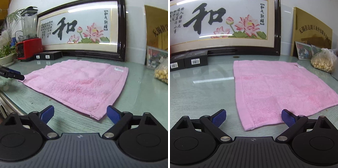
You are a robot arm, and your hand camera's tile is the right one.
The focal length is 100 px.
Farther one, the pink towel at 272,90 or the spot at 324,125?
the pink towel at 272,90
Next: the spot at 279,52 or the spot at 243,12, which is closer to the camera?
the spot at 243,12
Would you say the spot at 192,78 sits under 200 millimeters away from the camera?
no
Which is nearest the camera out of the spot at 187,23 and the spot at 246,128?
the spot at 246,128
